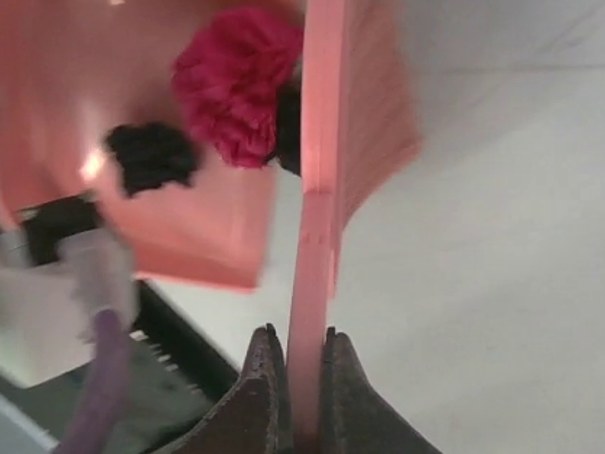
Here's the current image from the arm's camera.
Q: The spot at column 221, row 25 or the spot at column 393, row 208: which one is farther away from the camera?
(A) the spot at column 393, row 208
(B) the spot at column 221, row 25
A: (A) the spot at column 393, row 208
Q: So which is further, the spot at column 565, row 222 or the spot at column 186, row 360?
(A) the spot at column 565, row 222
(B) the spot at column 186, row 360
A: (B) the spot at column 186, row 360
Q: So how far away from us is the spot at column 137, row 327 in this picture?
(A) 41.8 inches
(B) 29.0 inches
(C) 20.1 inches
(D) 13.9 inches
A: (D) 13.9 inches
